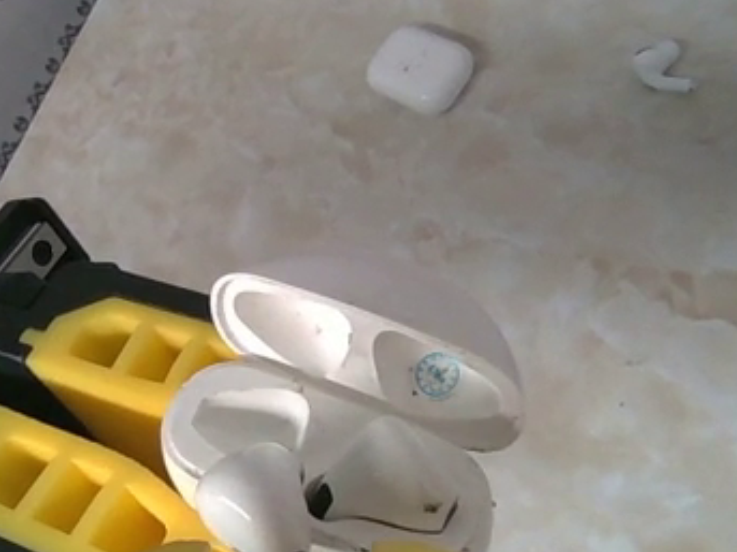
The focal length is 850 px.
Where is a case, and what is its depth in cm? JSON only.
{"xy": [222, 409], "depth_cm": 12.5}
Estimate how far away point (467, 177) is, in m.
0.460
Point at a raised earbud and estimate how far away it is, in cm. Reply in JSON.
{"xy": [254, 514], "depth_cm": 10.4}
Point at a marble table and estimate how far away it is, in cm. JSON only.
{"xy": [718, 299], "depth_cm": 37.3}
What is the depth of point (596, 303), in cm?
40.1
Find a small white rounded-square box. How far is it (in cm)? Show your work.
Position in the image: (424, 67)
Edge pixels: (402, 103), (438, 32)
Size in the image = sqrt((438 - 402)^2 + (103 - 32)^2) = 80 px
Real size: about 4.5 cm
Depth = focal length * real size / size in the image = 850 * 4.5 / 80 = 47.8 cm
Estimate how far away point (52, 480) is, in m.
0.135
